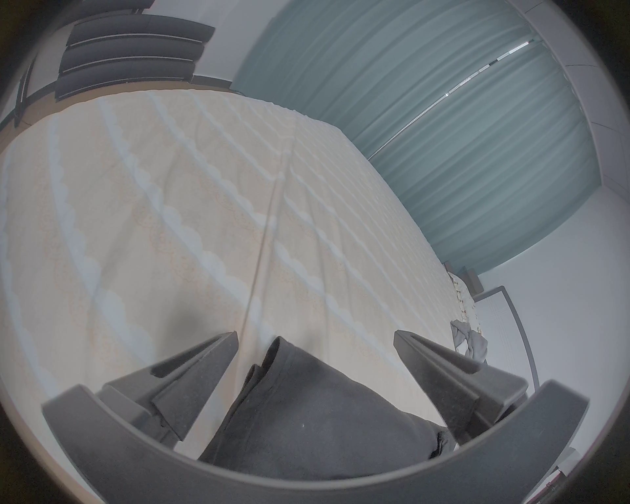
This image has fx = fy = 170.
Pixel <435, 215> and pixel <410, 345>: which of them is farther from the lens? pixel <435, 215>
Now determine: pixel <229, 378> or pixel <357, 216>, which is farther from the camera? pixel <357, 216>
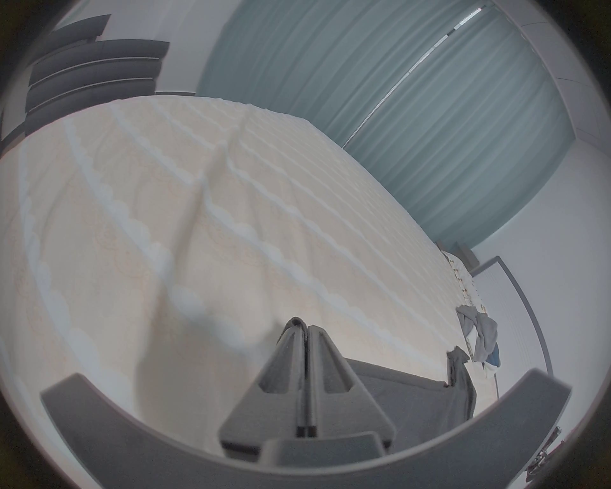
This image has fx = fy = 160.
Pixel <252, 165> and pixel <389, 256>: which of them is farther from the lens? pixel <389, 256>
Now determine: pixel <350, 249> or pixel <221, 337>, which is farther from the camera? pixel <350, 249>
